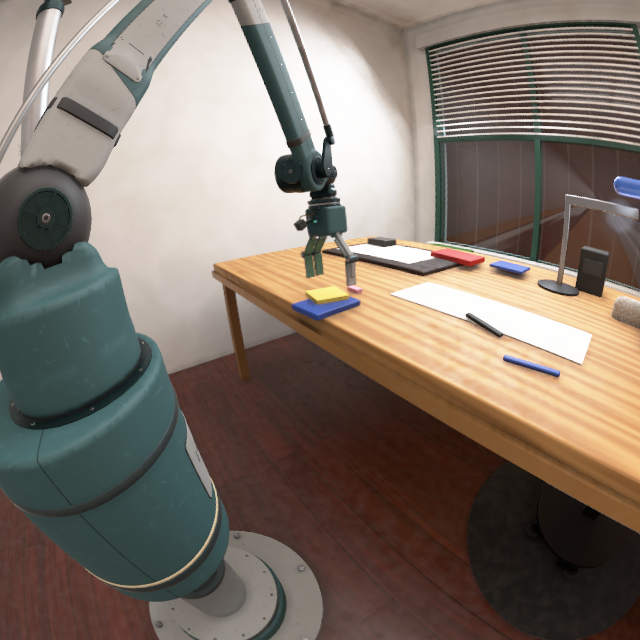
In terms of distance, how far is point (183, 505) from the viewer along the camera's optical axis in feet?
0.953

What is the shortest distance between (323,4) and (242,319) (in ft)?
9.246

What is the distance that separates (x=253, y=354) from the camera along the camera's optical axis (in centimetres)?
213.5

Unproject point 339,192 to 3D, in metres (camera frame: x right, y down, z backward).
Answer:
(0.158, -1.032, -2.278)

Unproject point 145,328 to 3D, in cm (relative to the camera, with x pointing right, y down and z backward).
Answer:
(-113.7, 5.5, -172.9)

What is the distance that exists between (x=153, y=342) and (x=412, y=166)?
3.025 meters

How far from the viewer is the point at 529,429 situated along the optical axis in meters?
0.362

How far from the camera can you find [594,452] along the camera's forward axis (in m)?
0.275

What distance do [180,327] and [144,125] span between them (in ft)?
4.408

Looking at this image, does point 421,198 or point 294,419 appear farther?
point 421,198

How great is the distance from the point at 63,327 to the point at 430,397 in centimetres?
55.2

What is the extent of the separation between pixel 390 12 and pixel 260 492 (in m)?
3.763

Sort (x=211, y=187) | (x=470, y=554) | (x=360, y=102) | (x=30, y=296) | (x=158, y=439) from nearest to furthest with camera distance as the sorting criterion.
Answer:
1. (x=30, y=296)
2. (x=158, y=439)
3. (x=470, y=554)
4. (x=211, y=187)
5. (x=360, y=102)

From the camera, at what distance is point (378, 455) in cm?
122.1

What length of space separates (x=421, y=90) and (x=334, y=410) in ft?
9.741

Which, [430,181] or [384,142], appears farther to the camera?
[430,181]

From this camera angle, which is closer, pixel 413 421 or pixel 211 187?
pixel 413 421

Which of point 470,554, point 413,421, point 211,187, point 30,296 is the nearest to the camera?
point 30,296

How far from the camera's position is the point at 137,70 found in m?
0.214

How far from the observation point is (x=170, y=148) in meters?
1.469

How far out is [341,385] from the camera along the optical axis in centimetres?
173.8

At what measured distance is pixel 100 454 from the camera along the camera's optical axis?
0.194 metres

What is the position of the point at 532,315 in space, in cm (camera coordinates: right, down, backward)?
(61.0, -1.3, -71.2)
